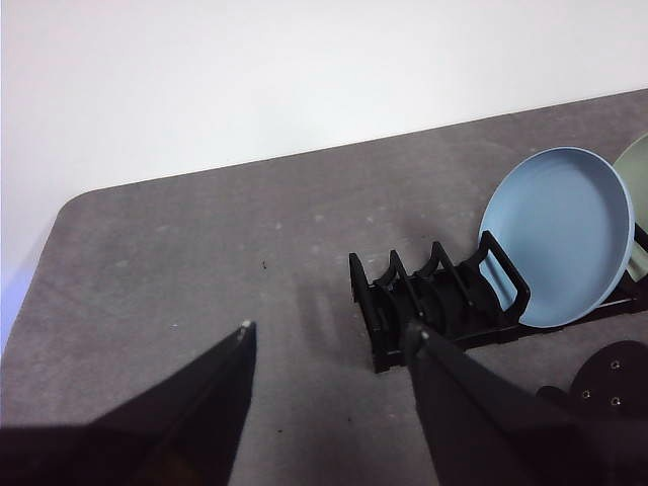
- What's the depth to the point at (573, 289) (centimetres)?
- About 49.0 centimetres.
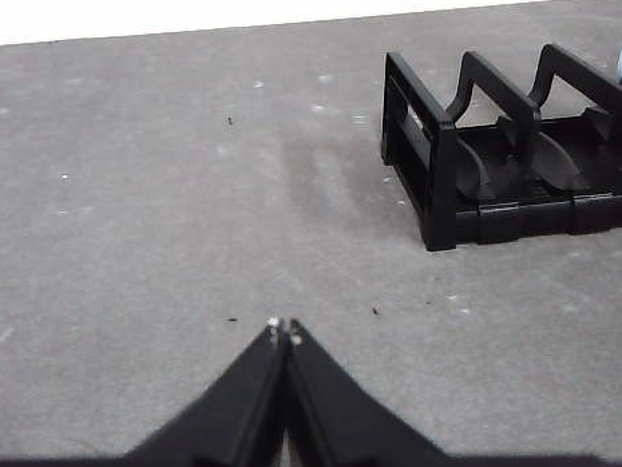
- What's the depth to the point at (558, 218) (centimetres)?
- About 36.0 centimetres.
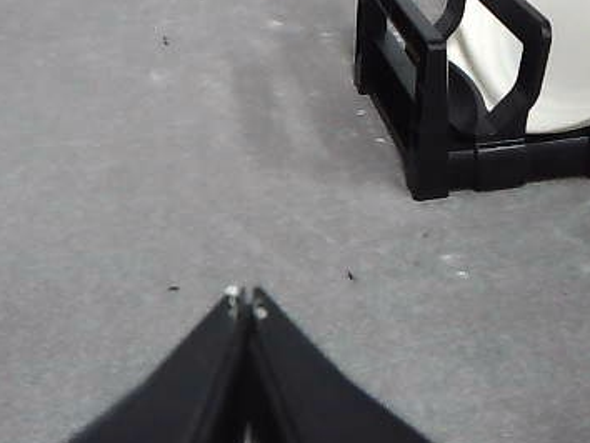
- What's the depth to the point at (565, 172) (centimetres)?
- About 37.0 centimetres.
